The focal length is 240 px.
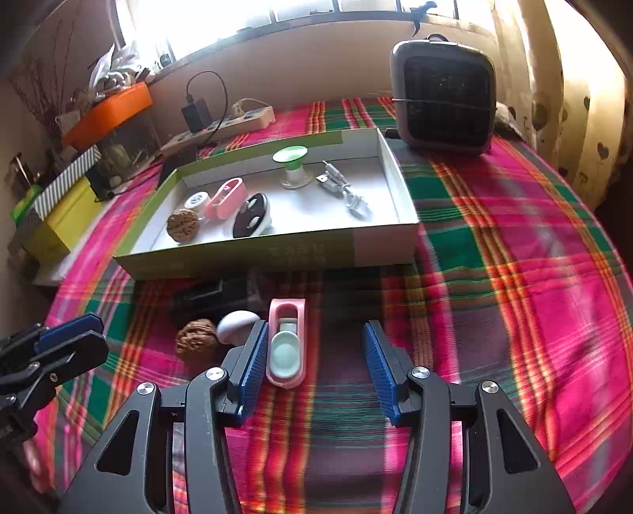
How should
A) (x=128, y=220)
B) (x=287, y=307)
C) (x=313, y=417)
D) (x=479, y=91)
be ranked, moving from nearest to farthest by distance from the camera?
1. (x=313, y=417)
2. (x=287, y=307)
3. (x=479, y=91)
4. (x=128, y=220)

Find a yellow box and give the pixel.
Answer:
(59,221)

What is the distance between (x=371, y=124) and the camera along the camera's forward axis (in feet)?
1.04

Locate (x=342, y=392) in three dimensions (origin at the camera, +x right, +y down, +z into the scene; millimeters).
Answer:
(14, 63, 109)

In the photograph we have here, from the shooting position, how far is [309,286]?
6.01 inches

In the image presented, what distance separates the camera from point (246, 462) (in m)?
0.09

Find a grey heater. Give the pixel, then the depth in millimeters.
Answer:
(443, 95), 175 millimeters

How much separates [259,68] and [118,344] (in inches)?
22.89

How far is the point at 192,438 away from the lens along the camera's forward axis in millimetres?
47

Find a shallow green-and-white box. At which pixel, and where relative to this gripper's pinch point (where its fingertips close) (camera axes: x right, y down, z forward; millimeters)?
(277,253), offset (-24, -44, 17)

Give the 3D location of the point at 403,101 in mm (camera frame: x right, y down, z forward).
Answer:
(93, -171, 200)

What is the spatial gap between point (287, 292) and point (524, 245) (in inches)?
7.23

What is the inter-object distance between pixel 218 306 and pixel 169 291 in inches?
2.98

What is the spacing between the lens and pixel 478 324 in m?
0.11

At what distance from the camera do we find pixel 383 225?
0.12 metres

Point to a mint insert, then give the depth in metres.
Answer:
[287, 342], 0.109 metres

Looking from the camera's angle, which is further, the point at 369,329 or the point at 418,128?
the point at 418,128

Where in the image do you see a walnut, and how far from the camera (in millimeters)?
(196, 341), 119 millimeters

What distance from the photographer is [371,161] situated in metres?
0.23

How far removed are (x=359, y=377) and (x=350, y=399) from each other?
0.48 inches

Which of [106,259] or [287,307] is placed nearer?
[287,307]

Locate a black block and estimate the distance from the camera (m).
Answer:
[215,294], 0.134 m

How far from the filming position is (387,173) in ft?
0.65
